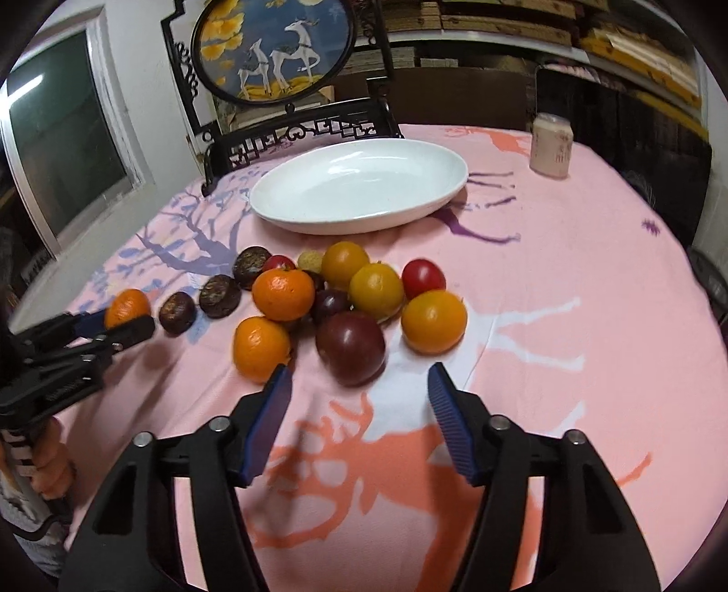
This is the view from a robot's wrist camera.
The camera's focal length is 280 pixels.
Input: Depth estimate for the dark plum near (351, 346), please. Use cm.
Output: The depth is 14.3 centimeters.
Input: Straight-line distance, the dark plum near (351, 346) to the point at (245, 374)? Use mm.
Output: Approximately 70 millimeters.
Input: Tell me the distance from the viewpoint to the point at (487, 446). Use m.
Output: It's roughly 0.066 meters from the lens.
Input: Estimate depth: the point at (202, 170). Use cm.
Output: Close to 123.9 centimeters.
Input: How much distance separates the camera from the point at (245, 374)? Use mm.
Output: Around 156 millimeters.
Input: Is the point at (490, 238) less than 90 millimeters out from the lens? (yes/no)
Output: no
